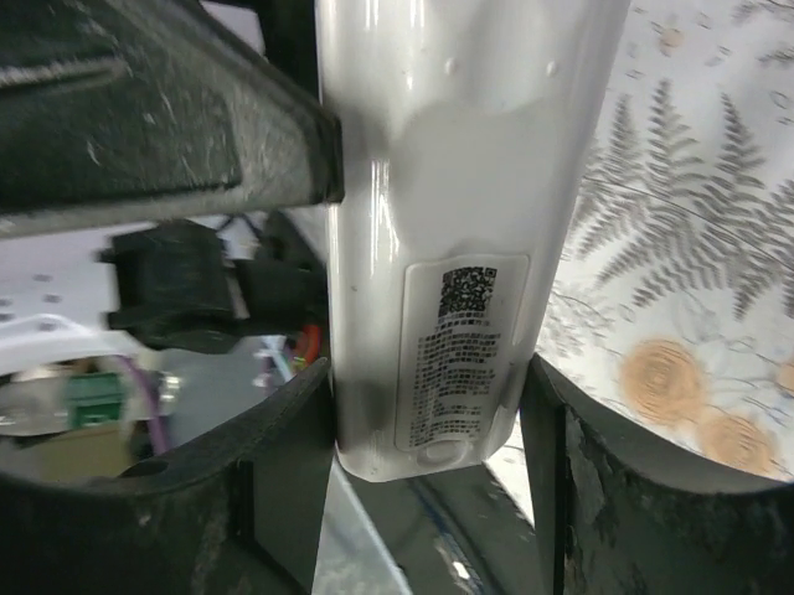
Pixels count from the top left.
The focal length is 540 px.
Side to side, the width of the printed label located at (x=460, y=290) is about 24 millimeters.
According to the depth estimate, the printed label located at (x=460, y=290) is 102 millimeters from the camera.
